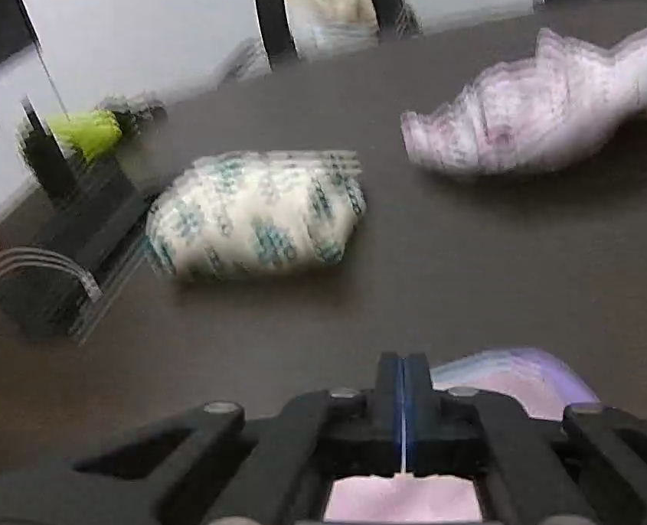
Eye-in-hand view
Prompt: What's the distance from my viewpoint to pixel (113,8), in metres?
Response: 2.701 metres

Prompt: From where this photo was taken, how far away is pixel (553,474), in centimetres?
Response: 6.6 centimetres

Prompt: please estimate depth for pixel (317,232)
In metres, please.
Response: 0.420 metres

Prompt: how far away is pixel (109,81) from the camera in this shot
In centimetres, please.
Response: 295.0 centimetres

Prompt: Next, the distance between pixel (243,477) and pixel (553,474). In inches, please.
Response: 1.6 inches

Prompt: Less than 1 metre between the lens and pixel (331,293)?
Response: yes

